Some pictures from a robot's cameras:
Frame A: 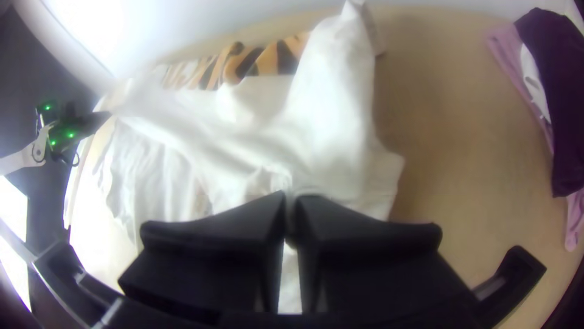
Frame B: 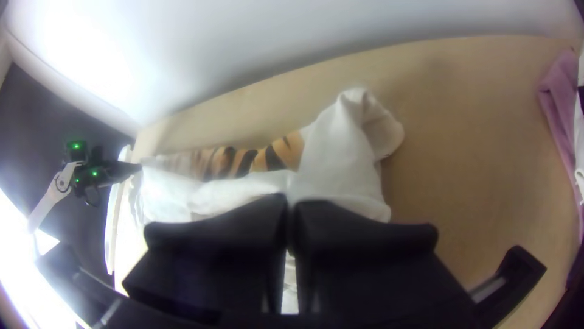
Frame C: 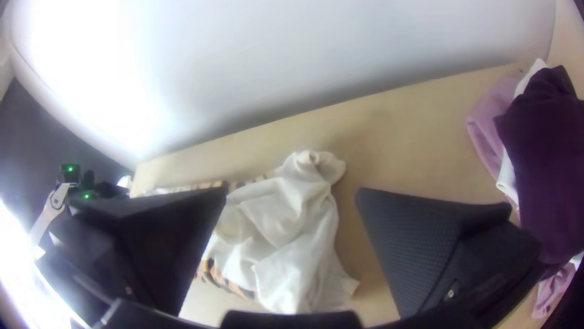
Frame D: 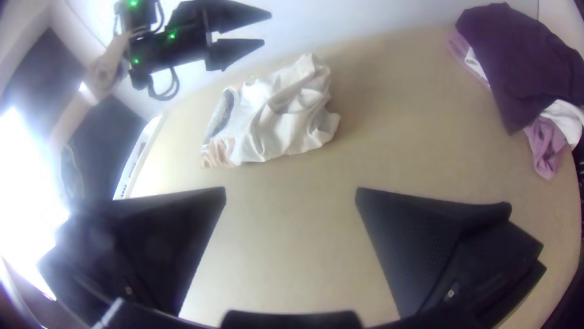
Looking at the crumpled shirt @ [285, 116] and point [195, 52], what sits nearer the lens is point [195, 52].
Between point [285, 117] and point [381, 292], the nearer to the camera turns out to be point [381, 292].
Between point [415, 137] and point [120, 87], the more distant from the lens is point [120, 87].
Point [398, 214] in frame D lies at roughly 7 cm from the camera.
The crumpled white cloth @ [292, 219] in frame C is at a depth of 21 cm.
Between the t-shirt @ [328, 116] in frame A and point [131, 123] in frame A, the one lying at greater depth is point [131, 123] in frame A.
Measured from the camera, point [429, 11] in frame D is 40 cm away.
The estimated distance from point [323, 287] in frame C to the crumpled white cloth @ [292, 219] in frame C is 10 cm.
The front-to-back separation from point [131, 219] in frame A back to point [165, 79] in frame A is 11 cm.
